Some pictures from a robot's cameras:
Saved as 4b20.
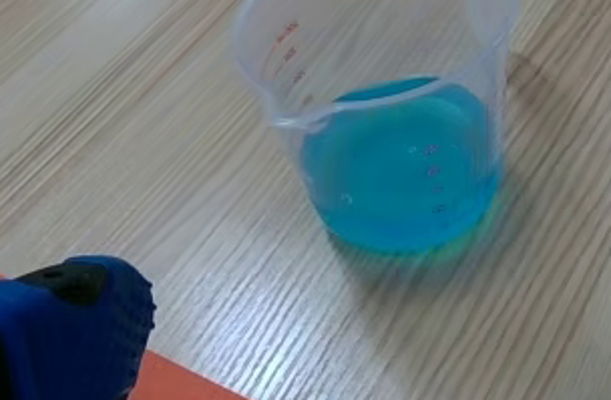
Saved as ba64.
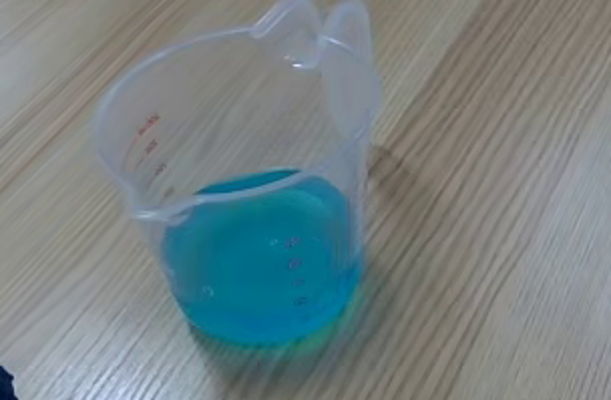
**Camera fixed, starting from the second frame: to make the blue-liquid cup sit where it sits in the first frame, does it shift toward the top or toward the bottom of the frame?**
toward the top

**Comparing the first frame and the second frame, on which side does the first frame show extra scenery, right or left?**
left

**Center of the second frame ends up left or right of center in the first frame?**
right

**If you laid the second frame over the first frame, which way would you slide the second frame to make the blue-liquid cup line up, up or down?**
up

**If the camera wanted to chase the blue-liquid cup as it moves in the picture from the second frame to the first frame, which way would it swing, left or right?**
right

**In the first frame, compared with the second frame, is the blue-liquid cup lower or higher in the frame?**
higher

